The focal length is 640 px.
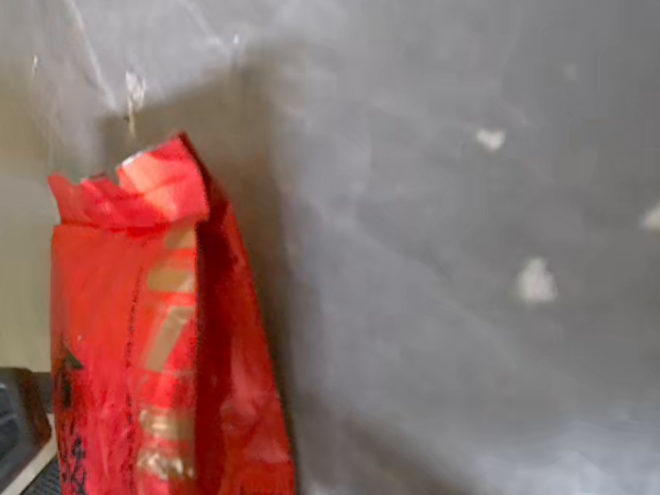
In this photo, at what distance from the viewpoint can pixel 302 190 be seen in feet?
0.331

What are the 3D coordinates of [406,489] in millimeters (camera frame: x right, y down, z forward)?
(10, 32, 94)

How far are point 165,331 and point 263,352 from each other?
0.054ft

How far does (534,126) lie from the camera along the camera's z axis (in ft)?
0.257

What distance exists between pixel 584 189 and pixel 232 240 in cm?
4.8

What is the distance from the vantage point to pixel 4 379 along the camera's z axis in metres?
0.110

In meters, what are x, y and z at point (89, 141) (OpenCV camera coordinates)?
(-0.055, -0.024, 0.145)

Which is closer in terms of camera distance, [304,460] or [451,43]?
[451,43]

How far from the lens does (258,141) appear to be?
0.350ft

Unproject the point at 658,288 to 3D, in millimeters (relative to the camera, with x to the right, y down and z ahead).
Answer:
(29, 4, 72)

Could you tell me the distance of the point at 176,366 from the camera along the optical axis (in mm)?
92

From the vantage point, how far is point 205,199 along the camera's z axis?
0.101 meters

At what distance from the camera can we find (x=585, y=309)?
7.6 centimetres

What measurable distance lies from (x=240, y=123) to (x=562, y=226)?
0.052 meters

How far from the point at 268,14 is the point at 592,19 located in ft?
0.148

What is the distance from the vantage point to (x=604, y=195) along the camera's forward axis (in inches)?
2.93

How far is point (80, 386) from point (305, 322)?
43 mm

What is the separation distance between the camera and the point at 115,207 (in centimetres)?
10.8
